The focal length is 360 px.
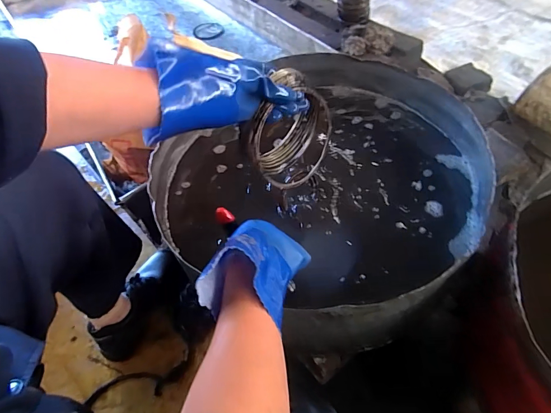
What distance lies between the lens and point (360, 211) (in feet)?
2.01

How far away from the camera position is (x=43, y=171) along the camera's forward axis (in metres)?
0.50

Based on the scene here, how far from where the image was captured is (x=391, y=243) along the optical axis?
22.47 inches

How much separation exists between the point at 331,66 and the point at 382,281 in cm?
48.1

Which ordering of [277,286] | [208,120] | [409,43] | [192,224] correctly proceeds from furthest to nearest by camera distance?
[409,43] → [192,224] → [208,120] → [277,286]

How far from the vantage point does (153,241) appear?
945 mm

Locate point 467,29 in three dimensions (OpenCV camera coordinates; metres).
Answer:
(0.751, -0.689, 1.374)

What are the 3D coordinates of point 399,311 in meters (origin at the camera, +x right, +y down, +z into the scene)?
(0.167, 0.141, 0.475)

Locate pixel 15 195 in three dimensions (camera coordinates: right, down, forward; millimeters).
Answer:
(-341, -14, 472)

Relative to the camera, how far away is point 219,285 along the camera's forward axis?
0.37 m

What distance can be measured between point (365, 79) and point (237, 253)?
564 mm

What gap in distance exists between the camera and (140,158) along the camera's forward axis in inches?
30.51

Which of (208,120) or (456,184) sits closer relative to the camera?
(208,120)

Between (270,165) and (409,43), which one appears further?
(409,43)

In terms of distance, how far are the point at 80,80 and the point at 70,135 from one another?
2.12 inches

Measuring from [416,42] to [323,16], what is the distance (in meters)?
0.40

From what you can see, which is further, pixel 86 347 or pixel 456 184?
pixel 86 347

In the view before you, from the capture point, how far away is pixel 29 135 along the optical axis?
291 millimetres

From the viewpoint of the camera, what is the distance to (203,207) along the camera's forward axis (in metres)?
0.64

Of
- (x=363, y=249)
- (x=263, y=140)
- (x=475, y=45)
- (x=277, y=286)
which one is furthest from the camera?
(x=475, y=45)

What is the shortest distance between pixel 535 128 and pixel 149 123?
3.572ft

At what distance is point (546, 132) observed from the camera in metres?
1.00

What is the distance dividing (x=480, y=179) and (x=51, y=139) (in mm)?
648
